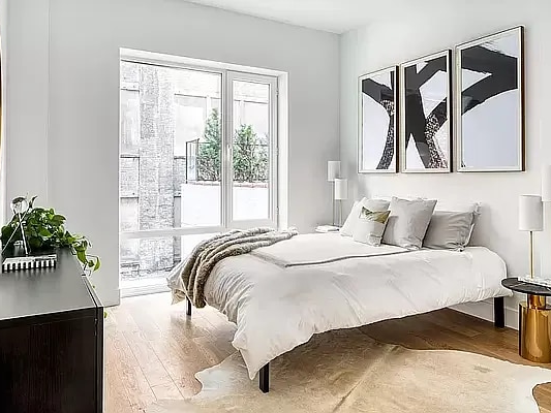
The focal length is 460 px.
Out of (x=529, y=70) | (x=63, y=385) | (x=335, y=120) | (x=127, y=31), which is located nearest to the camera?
(x=63, y=385)

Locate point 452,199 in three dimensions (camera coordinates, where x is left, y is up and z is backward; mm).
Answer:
(-1579, 60, -4063)

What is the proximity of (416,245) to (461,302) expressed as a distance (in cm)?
58

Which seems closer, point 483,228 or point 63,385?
point 63,385

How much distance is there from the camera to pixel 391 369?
2.81 meters

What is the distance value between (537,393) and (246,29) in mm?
4179

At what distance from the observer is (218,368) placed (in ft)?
9.34

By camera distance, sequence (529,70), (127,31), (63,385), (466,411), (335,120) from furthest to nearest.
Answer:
1. (335,120)
2. (127,31)
3. (529,70)
4. (466,411)
5. (63,385)

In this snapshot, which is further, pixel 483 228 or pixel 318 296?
pixel 483 228

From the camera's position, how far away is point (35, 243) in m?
2.58

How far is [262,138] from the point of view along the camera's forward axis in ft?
17.7

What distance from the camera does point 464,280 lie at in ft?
10.7

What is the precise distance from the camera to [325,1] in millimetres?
4476

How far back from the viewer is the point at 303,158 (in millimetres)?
5383

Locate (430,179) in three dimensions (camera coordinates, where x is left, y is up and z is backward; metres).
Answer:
(-1.46, 0.26, -4.28)

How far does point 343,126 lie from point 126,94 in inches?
98.1

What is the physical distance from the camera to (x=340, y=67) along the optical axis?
5.55m

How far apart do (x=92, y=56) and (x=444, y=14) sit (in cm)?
320

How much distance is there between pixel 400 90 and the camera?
4616mm

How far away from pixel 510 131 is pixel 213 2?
3.02m

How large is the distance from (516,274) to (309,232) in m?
2.43

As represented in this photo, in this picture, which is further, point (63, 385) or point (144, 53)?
point (144, 53)

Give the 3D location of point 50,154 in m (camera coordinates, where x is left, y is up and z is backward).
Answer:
(1.94, 0.45, -4.03)
